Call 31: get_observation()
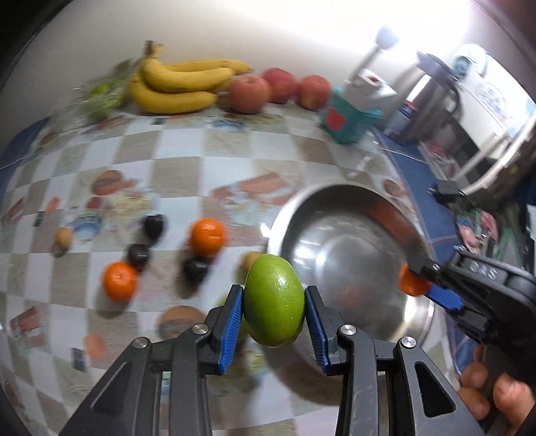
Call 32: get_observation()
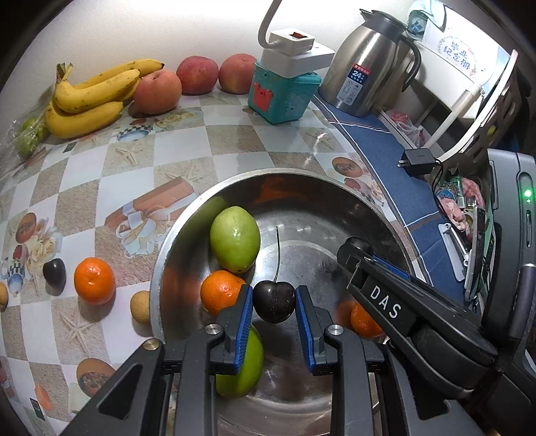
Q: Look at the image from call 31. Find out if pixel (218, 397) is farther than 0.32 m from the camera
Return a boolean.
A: false
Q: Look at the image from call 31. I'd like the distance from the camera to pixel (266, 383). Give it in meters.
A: about 0.158 m
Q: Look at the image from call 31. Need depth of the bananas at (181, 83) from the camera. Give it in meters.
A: about 0.233 m
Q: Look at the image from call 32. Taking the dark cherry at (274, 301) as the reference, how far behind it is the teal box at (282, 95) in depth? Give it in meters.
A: about 0.112 m
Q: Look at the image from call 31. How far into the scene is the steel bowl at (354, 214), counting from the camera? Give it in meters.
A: about 0.262 m
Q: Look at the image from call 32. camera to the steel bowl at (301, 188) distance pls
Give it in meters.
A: about 0.195 m
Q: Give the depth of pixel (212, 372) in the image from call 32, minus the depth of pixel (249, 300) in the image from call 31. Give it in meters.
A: -0.045 m
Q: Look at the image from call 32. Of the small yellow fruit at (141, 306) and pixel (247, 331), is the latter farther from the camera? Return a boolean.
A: false
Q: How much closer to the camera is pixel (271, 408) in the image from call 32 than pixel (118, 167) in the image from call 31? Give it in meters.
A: 0.090 m
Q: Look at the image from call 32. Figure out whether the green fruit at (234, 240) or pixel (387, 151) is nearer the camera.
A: the green fruit at (234, 240)
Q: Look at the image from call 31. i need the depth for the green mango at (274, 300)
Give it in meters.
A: about 0.101 m
